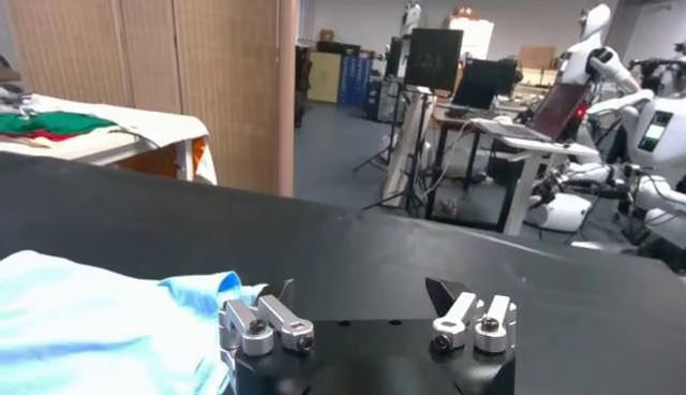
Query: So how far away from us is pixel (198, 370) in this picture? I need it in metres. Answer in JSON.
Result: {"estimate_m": 0.28}
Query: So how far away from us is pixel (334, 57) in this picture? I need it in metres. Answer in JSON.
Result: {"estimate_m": 6.43}
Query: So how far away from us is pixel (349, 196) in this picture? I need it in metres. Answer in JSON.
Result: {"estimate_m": 2.88}
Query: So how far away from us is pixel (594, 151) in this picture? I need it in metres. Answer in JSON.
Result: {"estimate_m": 1.42}
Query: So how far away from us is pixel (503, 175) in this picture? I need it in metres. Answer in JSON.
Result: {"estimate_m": 3.63}
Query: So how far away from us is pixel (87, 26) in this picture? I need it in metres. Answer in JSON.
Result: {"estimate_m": 1.87}
